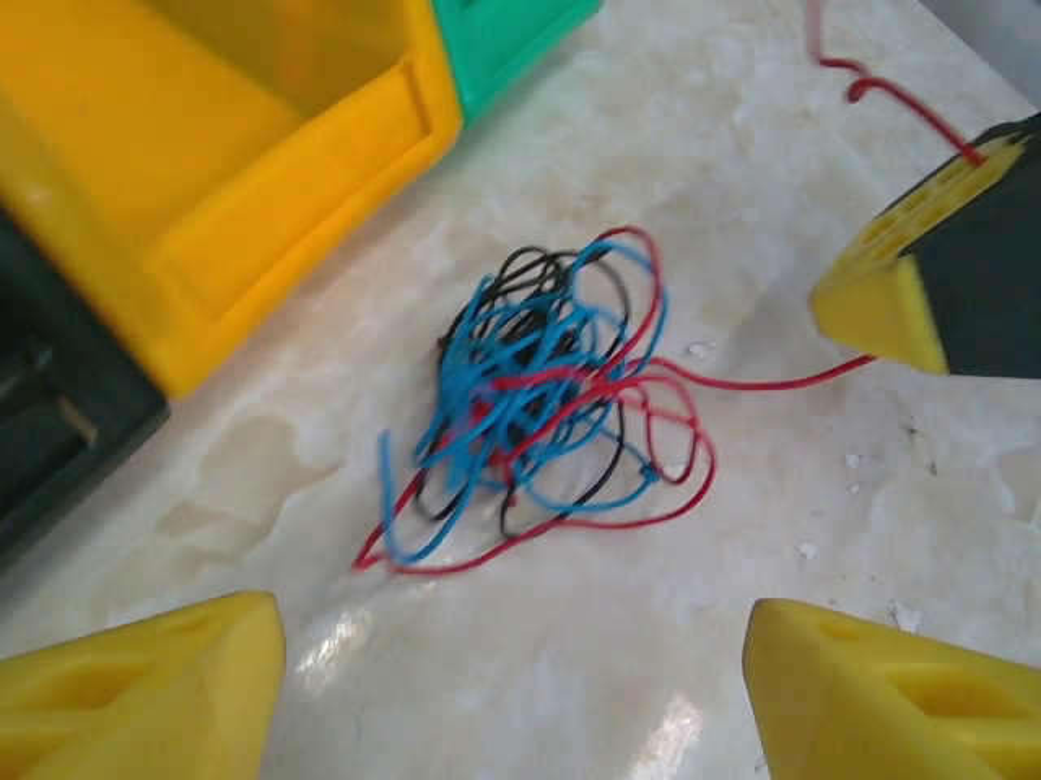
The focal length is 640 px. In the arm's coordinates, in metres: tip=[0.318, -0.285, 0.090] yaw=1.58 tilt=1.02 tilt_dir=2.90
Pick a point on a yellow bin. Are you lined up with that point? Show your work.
Yellow bin: pixel (197, 145)
Spot straight below the gripper: (403, 677)
Offset right in the image: about -0.078 m
Offset up in the image: about 0.144 m
Image right, in the arm's axes = (cos(yaw), sin(yaw)) = (cos(1.58), sin(1.58)) = (-0.009, 1.000)
Image up, in the arm's axes = (-sin(yaw), cos(yaw)) = (-1.000, -0.009)
Move = offset right * image right + offset up * image up = -0.078 * (-0.009, 1.000) + 0.144 * (-1.000, -0.009) = (-0.143, -0.079) m
Target = tip + move = (0.318, -0.285) + (-0.143, -0.079) = (0.175, -0.364) m
Length of the move = sqrt((-0.143)^2 + (-0.079)^2) = 0.163 m
Lined up (within 0.02 m)? 0.163 >= 0.02, so no
